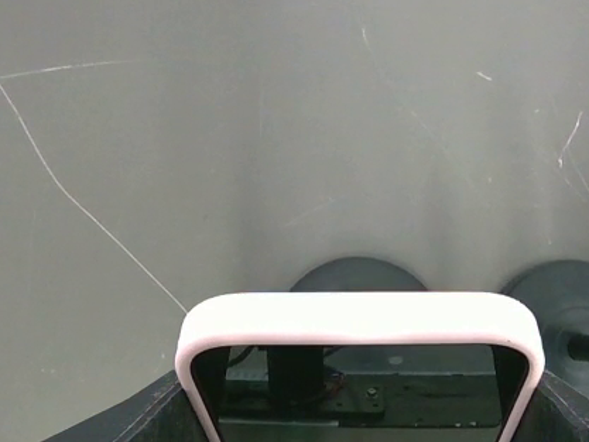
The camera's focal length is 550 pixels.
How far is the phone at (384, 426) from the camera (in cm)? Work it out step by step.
Actual size ≈ 7.2 cm
Opposite edges: (202, 426), (516, 426)
Size in the image = 516 - 202 = 314 px
Distance = focal length · actual size / size in the image = 550 · 7.2 / 314 = 12.6 cm
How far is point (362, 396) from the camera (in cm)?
11.8
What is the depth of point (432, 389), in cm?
11.6
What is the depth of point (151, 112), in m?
0.373
